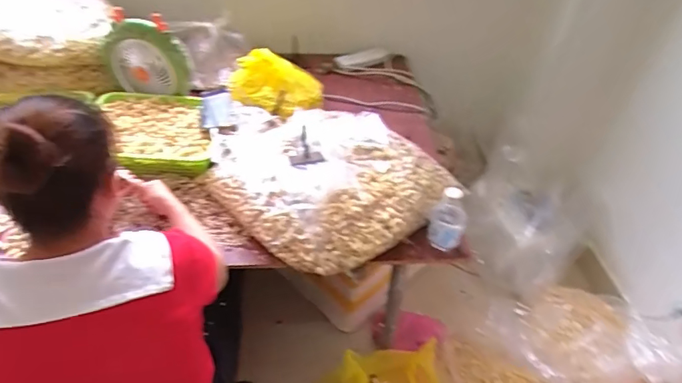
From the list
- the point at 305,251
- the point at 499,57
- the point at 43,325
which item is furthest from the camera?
the point at 499,57

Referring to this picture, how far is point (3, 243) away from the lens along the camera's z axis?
0.957m

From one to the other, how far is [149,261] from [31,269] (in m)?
0.143

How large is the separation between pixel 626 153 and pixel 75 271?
1468 millimetres

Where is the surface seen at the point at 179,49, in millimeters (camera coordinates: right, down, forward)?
(-389, -343, 1139)

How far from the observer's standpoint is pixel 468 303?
1.536 m

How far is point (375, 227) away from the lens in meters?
0.972

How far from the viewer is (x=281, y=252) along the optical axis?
97.6cm

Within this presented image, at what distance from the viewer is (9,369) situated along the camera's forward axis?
25.12 inches

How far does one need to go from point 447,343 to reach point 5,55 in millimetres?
1341

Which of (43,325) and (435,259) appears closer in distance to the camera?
(43,325)

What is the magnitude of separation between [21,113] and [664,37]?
60.88 inches

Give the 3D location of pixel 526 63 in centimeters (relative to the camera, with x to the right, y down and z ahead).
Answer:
(57.5, -40.0, 149.5)

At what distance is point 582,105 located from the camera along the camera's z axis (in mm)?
1497

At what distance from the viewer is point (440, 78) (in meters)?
1.576

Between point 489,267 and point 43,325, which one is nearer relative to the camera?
point 43,325

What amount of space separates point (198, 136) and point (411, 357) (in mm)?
738

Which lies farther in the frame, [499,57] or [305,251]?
[499,57]

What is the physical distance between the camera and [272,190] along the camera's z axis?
101.8 cm

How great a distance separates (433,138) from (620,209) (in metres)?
0.592

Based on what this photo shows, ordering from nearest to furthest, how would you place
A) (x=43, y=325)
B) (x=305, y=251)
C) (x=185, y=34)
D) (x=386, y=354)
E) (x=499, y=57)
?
(x=43, y=325)
(x=305, y=251)
(x=386, y=354)
(x=185, y=34)
(x=499, y=57)

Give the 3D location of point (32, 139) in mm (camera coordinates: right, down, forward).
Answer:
(-343, -58, 526)

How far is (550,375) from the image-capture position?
120.8cm
